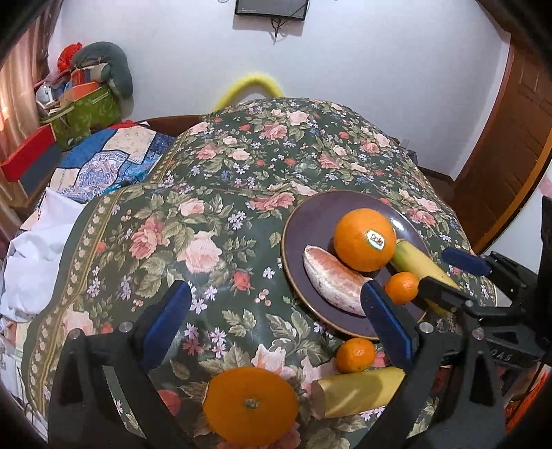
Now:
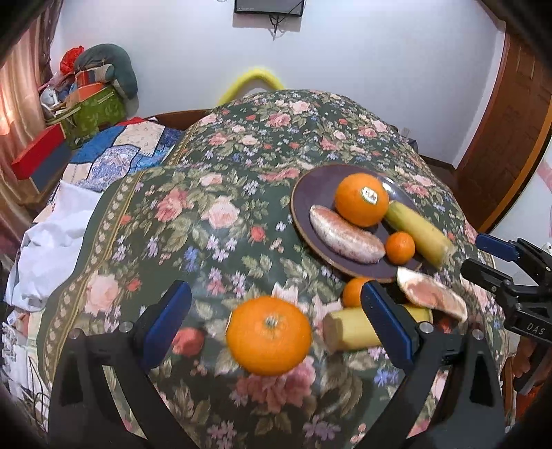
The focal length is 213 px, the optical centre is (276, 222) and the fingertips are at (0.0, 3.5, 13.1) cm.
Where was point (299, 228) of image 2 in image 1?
[290, 277]
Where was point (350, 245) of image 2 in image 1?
[348, 299]
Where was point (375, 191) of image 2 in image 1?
[382, 234]
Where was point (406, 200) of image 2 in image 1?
[413, 237]
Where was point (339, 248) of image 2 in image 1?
[336, 302]
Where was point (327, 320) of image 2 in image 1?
[317, 388]
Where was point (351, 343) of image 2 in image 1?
[340, 414]
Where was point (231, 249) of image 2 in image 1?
[210, 299]
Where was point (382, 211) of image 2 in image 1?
[387, 256]
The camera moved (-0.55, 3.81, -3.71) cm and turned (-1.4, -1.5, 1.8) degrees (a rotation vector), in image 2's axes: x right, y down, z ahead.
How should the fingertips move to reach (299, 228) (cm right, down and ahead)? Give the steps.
Match in image 1: (290, 277)
Lens distortion: small
With the camera's turn undone = (290, 277) rotated by (1.4, 1.5, -1.8) degrees = (297, 271)
Disparity in y = 271 - 228 = 43 px
Pixels from centre = 271 - 222 = 49 px
Depth = (focal length · move down - pixels from centre · move ahead) / disparity = (213 · 3.81 - 49 · (-3.71)) / 43 = (811.53 - (-181.79)) / 43 = 993.32 / 43 = 23.1 cm
Right of the camera = (x - centre x) · depth / focal length = (299 - 276) · 23.1 / 213 = 2.5 cm
Down from the camera = (y - centre y) · depth / focal length = (228 - 222) · 23.1 / 213 = 0.7 cm
From the fingertips = (right, down, depth) - fingertips = (2.5, 0.7, 23.1) - (0.0, 3.5, 13.1) = (2.5, -2.8, 10.0) cm
Would the fingertips close on that exact spot? no
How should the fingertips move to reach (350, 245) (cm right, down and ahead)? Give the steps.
Match in image 1: (348, 299)
Lens distortion: too large to triangulate
Depth by eye ≈ 20.7 cm
Right of the camera ≈ 7.5 cm
Down from the camera ≈ 2.4 cm
From the fingertips = (right, down, depth) - fingertips = (7.5, 2.4, 20.7) - (0.0, 3.5, 13.1) = (7.5, -1.1, 7.6) cm
Would the fingertips close on that exact spot? no
